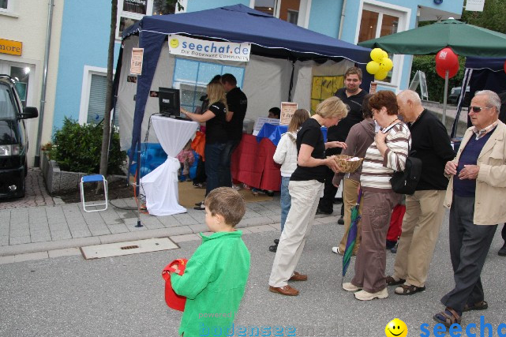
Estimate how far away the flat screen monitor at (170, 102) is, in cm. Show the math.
Opposite edges: (169, 87), (169, 116)
True span ≈ 37.8 cm
Span in pixels = 116 − 87 = 29 px
Focal length ≈ 510 px
Depth = focal length × true span / span in pixels = 510 × 37.8 / 29 = 664.8 cm
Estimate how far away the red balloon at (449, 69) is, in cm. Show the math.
Opposite edges: (435, 69), (459, 68)
True span ≈ 37.7 cm
Span in pixels = √((459 − 435)² + (69 − 68)²) = 24 px
Depth = focal length × true span / span in pixels = 510 × 37.7 / 24 = 801.1 cm
